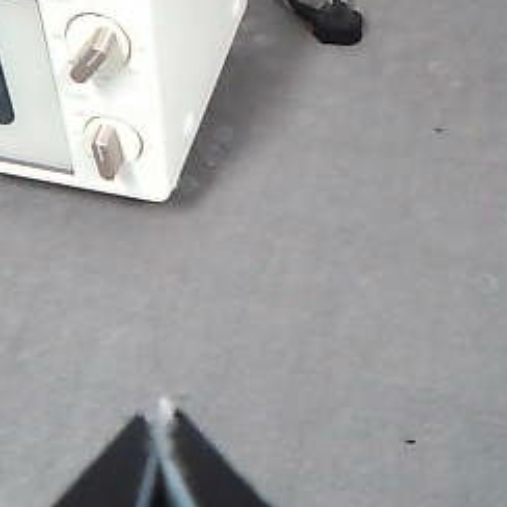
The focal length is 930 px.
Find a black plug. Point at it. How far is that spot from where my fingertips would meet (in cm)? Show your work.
Where the fingertips would meet: pixel (165, 435), depth ≈ 13.4 cm
Black plug: pixel (337, 23), depth ≈ 71.0 cm
Forward = object depth − fingertip depth = 71.0 − 13.4 = 57.6 cm
Right of the fingertips ≈ 13.0 cm
Down from the fingertips ≈ -20.1 cm
Distance = √(forward² + right² + down²) = √(57.6² + 13.0² + (-20.1)²) = 62.4 cm
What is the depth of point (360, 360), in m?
0.547
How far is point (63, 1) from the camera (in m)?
0.485
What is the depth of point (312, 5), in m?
0.744
